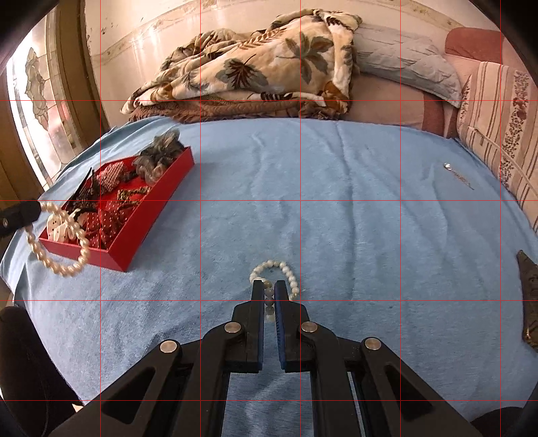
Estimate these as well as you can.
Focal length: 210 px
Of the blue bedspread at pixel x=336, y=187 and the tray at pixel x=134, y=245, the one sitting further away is the blue bedspread.
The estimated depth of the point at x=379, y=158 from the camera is 31.8cm.
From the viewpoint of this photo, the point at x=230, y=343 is 7.0cm away.
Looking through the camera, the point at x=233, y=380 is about 11.6cm away.
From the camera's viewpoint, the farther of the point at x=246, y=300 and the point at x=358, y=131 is the point at x=358, y=131.
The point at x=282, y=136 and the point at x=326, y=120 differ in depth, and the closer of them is the point at x=282, y=136.
